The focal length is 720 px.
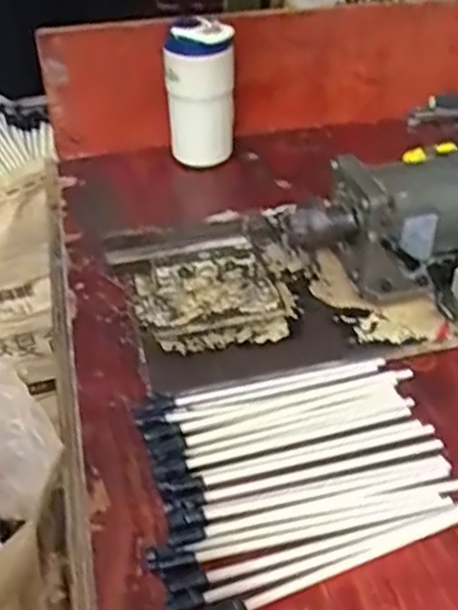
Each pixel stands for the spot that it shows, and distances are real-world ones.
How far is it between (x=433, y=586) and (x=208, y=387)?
222 mm

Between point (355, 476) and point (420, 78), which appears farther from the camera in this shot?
point (420, 78)

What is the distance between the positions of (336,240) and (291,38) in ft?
1.17

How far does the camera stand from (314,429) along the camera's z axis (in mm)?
541

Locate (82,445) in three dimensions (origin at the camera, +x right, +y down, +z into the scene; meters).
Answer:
(-0.111, 0.107, 0.541)

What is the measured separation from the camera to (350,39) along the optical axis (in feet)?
3.01

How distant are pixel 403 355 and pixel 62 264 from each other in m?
0.35

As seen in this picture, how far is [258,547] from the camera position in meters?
0.46

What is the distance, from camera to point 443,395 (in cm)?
56.7

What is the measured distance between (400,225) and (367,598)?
0.32 m

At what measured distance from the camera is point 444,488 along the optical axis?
49.9cm

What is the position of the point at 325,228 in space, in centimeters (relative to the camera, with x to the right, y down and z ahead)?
(8.6, -6.9, 64.8)

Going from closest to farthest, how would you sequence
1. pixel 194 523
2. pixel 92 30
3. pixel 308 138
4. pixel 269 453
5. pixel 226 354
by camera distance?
pixel 194 523 < pixel 269 453 < pixel 226 354 < pixel 92 30 < pixel 308 138

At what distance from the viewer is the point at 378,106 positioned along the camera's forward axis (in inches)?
39.17

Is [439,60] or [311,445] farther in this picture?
[439,60]

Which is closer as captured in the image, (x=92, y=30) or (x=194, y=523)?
(x=194, y=523)

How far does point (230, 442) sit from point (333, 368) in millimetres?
119

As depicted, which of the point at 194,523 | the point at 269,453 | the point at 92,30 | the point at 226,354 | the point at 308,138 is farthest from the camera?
the point at 308,138

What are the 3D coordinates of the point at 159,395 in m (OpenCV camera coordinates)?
(-0.056, 0.073, 0.575)

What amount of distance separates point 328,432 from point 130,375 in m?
0.17

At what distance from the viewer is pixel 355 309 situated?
25.61 inches

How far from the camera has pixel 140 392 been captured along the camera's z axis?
0.59m

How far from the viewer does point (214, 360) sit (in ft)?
2.01
